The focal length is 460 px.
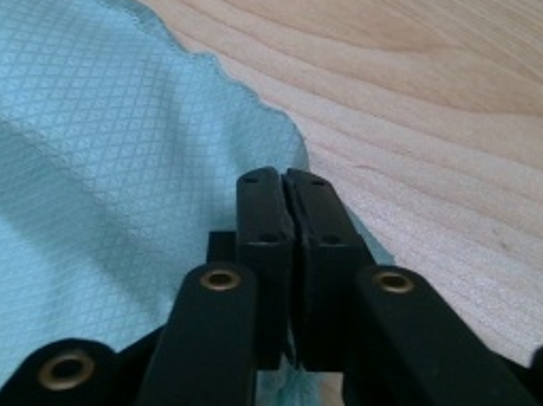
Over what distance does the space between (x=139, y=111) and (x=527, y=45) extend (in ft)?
0.421

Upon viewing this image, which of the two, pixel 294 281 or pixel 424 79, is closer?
pixel 294 281

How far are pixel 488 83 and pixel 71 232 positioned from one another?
13.3cm

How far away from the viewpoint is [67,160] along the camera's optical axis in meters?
0.093

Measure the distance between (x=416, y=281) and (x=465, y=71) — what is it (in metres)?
0.103

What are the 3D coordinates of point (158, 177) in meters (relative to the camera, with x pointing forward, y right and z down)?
(0.098, -0.024, -0.006)

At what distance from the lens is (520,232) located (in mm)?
130

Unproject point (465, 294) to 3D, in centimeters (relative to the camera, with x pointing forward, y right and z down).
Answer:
(12.3, 5.0, 2.4)

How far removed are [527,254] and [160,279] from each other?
3.78 inches

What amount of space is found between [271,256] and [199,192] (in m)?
0.033

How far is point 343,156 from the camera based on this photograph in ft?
0.454

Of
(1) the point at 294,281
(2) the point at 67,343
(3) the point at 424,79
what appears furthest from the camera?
(3) the point at 424,79

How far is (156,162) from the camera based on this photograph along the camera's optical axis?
98 millimetres

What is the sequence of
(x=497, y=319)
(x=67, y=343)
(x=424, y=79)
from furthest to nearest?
(x=424, y=79)
(x=497, y=319)
(x=67, y=343)

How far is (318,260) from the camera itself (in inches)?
2.98

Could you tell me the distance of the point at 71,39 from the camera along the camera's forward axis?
10.3 centimetres

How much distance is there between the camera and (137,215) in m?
0.097

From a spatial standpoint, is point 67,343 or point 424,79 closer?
point 67,343

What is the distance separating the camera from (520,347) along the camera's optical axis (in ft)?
0.389

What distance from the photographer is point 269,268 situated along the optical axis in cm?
7.6

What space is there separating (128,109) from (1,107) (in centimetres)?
2.6

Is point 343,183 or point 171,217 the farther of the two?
point 343,183

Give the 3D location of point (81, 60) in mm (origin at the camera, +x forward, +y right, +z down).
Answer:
(99, -42, -31)
